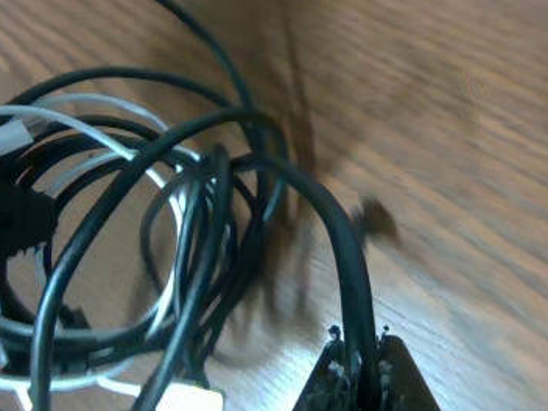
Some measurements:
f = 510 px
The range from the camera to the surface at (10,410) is 31 cm.
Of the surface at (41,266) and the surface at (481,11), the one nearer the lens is the surface at (481,11).
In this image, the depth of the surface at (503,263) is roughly 19 cm.
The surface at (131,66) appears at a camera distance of 29 cm.
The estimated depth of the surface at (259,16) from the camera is 26 cm.
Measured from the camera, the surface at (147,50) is 29 cm away.
